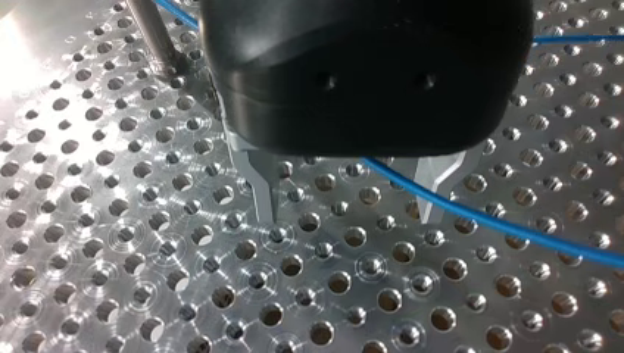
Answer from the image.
Prompt: Next, the distance between the spot at (97, 96) and the post near (150, 34).
Response: Just about 4.5 centimeters.

Prompt: Next, the distance between the spot at (183, 169) and the spot at (183, 34).
Response: Just about 8.6 centimeters.

Prompt: Next, the distance between the spot at (27, 180) and the spot at (359, 234).
Response: Just about 15.3 centimeters.

